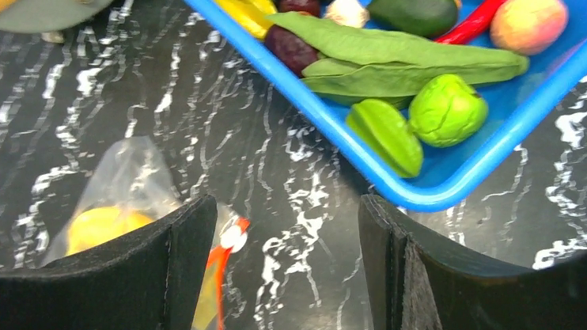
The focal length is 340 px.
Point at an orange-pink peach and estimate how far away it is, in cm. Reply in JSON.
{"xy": [529, 21], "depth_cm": 33.7}
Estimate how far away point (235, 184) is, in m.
0.412
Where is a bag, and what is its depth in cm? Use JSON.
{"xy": [128, 197], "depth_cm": 42.7}
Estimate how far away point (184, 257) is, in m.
0.109
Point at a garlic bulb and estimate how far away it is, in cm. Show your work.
Location: (345, 11)
Edge pixels: (330, 4), (367, 20)
Size in pixels = sqrt((367 - 330)**2 + (20 - 4)**2) = 40 px
True size ~ 4.7 cm
Distance = focal length * true size / size in pixels = 340 * 4.7 / 40 = 40.0 cm
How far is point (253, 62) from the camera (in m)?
0.302
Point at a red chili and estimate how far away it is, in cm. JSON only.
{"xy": [475, 24], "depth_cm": 38.1}
